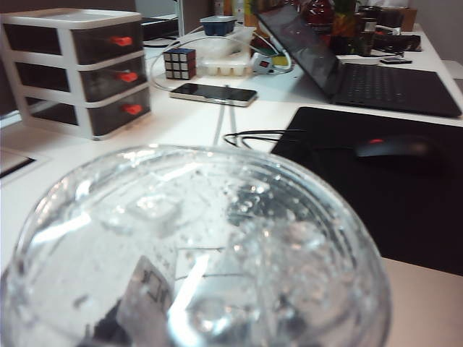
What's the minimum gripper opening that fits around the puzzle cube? Around 6.9 centimetres
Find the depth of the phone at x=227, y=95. Around 63.0 centimetres
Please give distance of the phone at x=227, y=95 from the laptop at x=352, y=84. Around 26.8 centimetres
